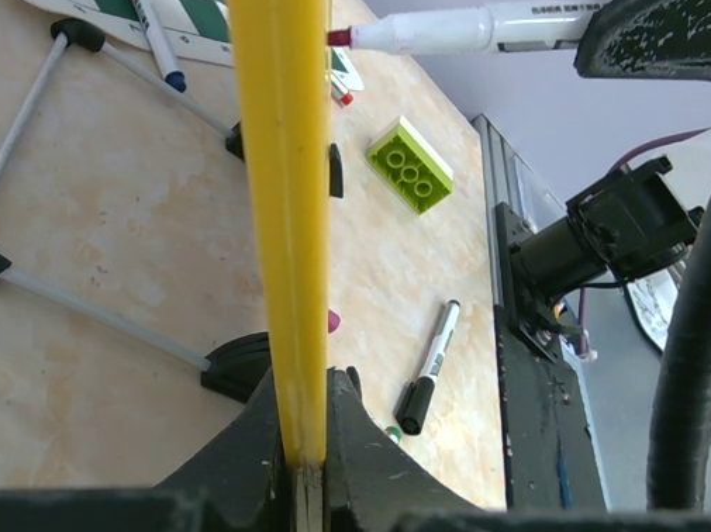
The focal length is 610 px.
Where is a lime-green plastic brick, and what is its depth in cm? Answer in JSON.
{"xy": [407, 162], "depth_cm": 46.6}
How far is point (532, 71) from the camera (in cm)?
75.6
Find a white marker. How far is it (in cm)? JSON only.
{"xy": [418, 390], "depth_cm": 33.8}
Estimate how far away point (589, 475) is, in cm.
45.6
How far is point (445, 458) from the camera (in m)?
0.339
